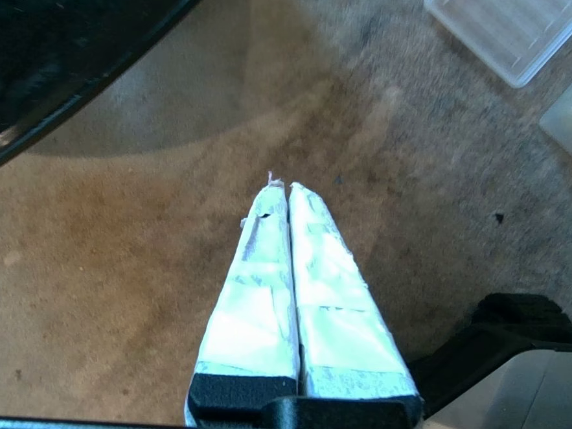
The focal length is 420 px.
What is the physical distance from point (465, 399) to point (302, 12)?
0.517 metres

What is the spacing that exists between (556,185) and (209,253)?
506mm

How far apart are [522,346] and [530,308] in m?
0.180

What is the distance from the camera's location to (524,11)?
2.041 ft

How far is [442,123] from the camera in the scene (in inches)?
24.43

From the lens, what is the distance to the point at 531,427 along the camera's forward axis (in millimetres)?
379

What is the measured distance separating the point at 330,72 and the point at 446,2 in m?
0.189

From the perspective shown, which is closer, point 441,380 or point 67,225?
point 441,380

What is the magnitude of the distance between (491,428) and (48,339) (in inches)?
22.54

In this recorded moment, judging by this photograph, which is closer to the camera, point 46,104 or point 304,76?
point 46,104

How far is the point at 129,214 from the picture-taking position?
590 millimetres

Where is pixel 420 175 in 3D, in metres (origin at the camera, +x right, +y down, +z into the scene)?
(0.189, -0.055, 0.621)

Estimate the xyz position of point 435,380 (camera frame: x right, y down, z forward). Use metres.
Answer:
(0.141, 0.158, 0.412)

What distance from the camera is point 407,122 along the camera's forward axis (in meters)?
0.616

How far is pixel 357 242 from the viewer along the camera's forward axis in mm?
617

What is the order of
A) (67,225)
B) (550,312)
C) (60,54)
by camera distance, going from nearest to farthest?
(60,54) < (550,312) < (67,225)

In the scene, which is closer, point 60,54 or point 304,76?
point 60,54

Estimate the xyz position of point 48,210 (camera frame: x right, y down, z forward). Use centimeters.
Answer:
(-34.8, -0.5, 58.1)

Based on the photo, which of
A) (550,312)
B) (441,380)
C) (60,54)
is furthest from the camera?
(550,312)

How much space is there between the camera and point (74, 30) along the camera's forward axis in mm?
145

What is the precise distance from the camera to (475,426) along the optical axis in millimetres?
375

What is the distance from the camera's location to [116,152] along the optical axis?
23.06 inches

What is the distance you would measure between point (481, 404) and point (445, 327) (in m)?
0.264
